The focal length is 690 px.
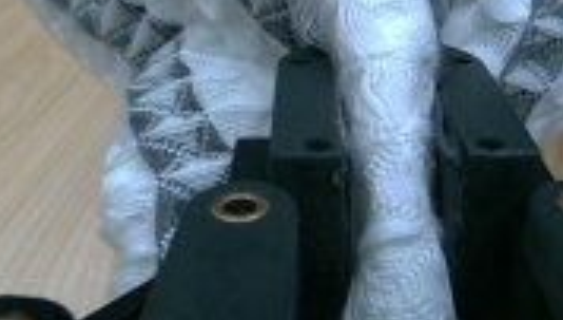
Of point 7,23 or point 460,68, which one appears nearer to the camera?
point 460,68

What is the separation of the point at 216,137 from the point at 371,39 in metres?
0.040

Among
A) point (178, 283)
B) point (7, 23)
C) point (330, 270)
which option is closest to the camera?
point (178, 283)

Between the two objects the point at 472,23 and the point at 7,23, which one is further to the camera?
the point at 7,23

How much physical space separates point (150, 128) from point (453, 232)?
2.61 inches

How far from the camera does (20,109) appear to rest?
297 mm

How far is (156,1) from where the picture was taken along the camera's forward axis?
137 mm

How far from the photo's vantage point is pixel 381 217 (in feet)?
0.291

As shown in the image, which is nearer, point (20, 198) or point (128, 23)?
point (128, 23)

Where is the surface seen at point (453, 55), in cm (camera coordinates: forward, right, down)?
(10.9, 2.8, -1.7)

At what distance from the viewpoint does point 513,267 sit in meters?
0.082

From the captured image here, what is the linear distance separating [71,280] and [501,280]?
184mm

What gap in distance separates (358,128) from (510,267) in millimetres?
27

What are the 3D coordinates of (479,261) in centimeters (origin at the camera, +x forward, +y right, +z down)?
(8.3, 2.4, 1.2)

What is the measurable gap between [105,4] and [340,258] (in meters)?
0.084

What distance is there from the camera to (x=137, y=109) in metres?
0.134

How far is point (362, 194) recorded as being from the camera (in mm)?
92

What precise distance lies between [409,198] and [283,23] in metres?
0.044

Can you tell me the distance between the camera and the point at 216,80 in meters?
0.131

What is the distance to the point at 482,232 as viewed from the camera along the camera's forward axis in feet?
0.270

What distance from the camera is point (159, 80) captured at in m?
0.137

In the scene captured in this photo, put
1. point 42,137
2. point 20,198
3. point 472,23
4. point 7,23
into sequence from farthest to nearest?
point 7,23 > point 42,137 > point 20,198 > point 472,23

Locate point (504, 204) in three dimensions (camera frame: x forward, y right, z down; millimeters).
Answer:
(81, 27, 5)
